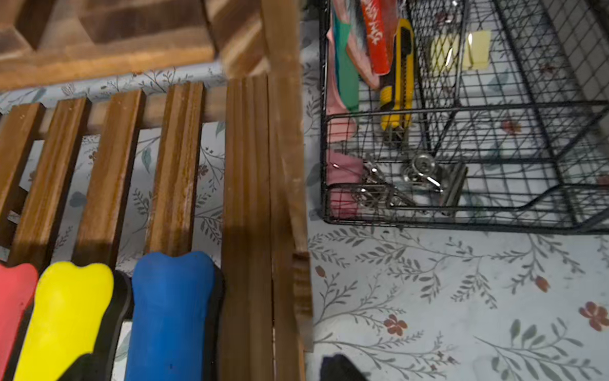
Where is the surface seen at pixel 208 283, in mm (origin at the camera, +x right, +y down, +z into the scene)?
(-42, 37, 144)

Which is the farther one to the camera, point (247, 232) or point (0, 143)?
point (0, 143)

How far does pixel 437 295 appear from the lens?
1.023 feet

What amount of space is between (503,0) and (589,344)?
33.1cm

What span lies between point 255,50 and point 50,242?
0.564ft

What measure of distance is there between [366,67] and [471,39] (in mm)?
112

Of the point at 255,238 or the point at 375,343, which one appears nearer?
the point at 255,238

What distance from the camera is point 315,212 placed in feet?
1.111

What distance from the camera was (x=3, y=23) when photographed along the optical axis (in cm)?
5.9

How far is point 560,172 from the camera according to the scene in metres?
0.351

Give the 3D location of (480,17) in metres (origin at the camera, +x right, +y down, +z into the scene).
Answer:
(0.186, -0.181, 0.441)

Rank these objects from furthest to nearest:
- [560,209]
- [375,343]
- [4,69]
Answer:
[560,209], [375,343], [4,69]

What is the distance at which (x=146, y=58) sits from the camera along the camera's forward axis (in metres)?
0.070

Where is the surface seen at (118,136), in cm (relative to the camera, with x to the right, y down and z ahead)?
(-11.6, -3.1, 19.4)

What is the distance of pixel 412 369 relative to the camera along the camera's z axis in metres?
0.288

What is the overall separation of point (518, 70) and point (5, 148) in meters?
0.466

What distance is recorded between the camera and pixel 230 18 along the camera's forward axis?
0.065 meters

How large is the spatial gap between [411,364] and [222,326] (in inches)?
7.32

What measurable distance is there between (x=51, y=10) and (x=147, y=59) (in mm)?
27

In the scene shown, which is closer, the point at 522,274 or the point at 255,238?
the point at 255,238

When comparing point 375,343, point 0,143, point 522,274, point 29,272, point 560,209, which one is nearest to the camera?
point 29,272

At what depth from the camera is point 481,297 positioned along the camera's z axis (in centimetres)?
31.2

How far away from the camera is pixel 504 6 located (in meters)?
0.442
